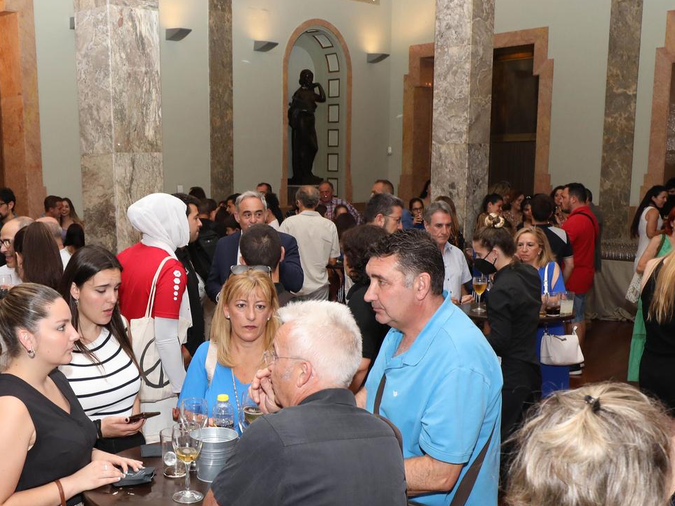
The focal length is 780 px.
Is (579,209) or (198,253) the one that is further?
(579,209)

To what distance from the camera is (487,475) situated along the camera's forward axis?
8.08 ft

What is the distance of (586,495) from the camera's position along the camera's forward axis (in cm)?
126

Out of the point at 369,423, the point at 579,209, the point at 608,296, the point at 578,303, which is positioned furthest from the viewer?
the point at 608,296

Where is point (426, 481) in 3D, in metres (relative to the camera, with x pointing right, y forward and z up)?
(0.24, 2.22, -0.64)

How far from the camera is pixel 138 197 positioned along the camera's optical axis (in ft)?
17.8

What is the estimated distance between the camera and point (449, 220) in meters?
5.87

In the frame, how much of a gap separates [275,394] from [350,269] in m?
2.74

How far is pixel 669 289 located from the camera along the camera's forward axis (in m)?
3.73

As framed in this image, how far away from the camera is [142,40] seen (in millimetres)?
5349

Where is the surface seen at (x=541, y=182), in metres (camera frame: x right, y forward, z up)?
(3.18, 13.39, 1.08)

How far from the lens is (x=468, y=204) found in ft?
29.1

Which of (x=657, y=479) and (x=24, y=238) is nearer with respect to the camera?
(x=657, y=479)

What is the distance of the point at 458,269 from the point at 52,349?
4.40 meters

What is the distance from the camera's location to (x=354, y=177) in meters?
14.3

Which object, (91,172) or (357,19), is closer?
(91,172)

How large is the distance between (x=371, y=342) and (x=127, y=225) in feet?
7.45

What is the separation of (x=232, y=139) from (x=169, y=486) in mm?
9894

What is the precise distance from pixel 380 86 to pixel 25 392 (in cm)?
1335

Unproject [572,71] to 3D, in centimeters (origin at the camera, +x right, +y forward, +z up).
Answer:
(353, 1313, 275)

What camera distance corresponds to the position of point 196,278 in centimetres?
539

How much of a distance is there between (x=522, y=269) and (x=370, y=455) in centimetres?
277

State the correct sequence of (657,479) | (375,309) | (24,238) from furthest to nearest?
1. (24,238)
2. (375,309)
3. (657,479)
